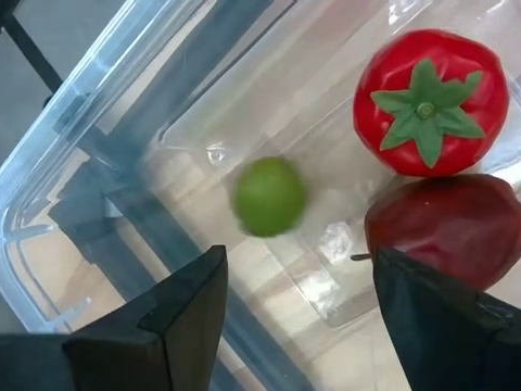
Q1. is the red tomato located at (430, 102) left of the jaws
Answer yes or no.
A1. no

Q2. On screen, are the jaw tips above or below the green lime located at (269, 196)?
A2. below

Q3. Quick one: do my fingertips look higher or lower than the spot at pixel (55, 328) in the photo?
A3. higher

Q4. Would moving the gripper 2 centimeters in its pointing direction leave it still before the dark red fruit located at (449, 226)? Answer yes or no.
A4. yes

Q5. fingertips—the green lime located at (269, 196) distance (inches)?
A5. 4.0 inches

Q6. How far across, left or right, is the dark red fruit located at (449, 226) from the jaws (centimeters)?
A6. right: 7.1 centimeters

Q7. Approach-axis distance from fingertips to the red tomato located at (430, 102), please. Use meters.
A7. 0.059 meters

